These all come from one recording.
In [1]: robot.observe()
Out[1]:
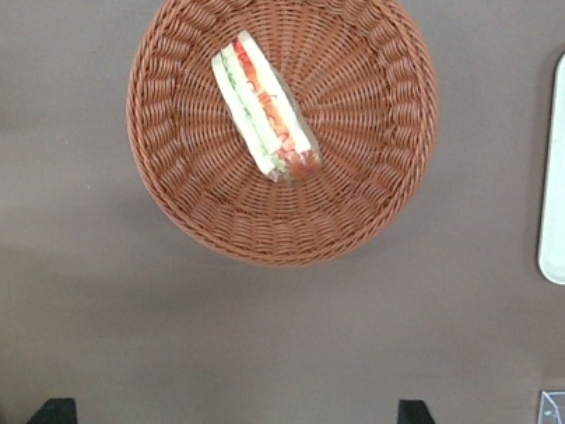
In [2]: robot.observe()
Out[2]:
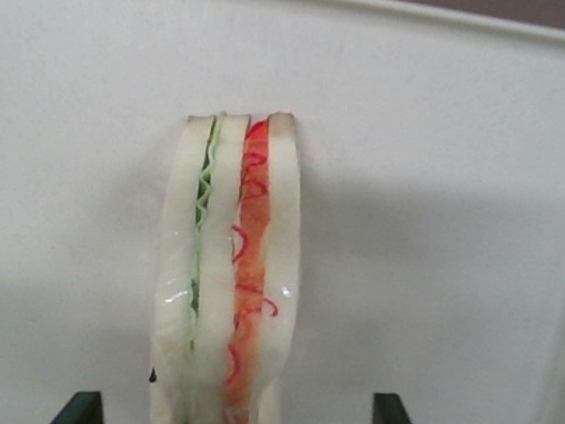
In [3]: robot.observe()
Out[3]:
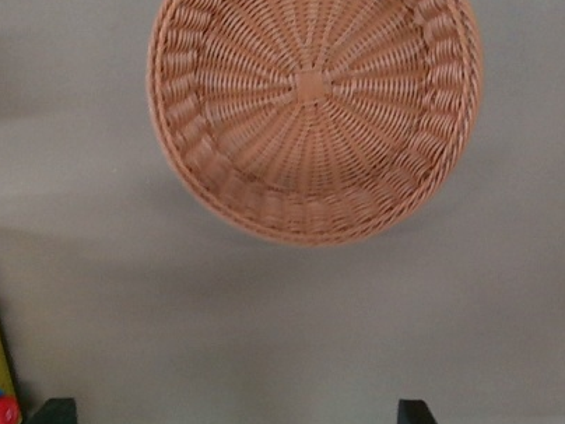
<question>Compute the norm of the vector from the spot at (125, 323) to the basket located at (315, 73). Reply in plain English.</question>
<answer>In the real scene, the spot at (125, 323) and the basket located at (315, 73) are separated by 35.3cm, point to point.</answer>
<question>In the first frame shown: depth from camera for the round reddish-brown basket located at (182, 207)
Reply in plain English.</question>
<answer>Along the camera's viewing axis, the round reddish-brown basket located at (182, 207) is 54.5cm out.</answer>
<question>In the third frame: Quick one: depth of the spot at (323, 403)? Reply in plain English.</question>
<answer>The range from the camera to the spot at (323, 403) is 64.1cm.</answer>
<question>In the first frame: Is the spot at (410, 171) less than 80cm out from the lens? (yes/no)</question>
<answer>yes</answer>
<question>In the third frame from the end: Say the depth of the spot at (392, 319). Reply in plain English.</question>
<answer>Relative to the camera, the spot at (392, 319) sits at a depth of 63.1cm.</answer>
